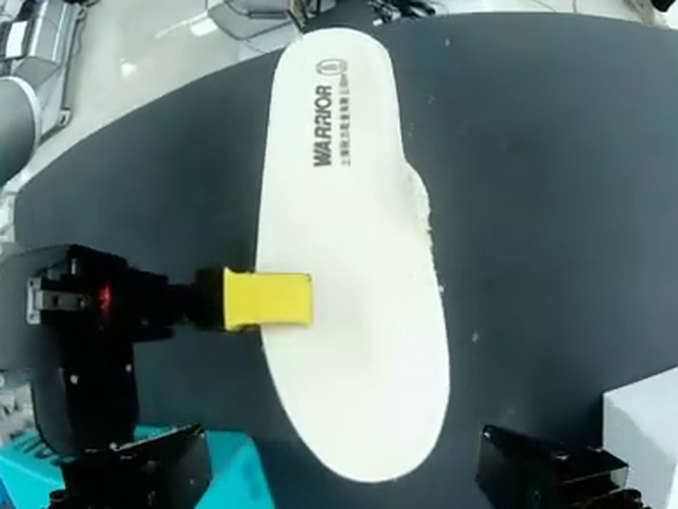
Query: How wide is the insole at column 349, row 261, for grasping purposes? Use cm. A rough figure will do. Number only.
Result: 8
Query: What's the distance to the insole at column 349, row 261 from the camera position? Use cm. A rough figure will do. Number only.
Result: 17
